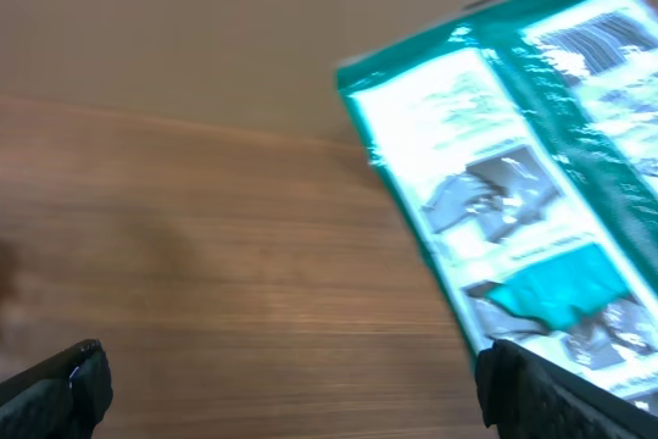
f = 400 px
The green glove package near x=519, y=114 is at a depth of 170 millimetres.
The barcode near x=611, y=35 is at a depth of 170 millimetres.
The green glove package near x=519, y=114 lies to the gripper's right.
The horizontal offset in the image from the tool tip to the barcode near x=611, y=35 is 136 millimetres to the right.
From the hand camera's perspective, the barcode near x=611, y=35 is offset from the gripper centerline by 70 millimetres up.
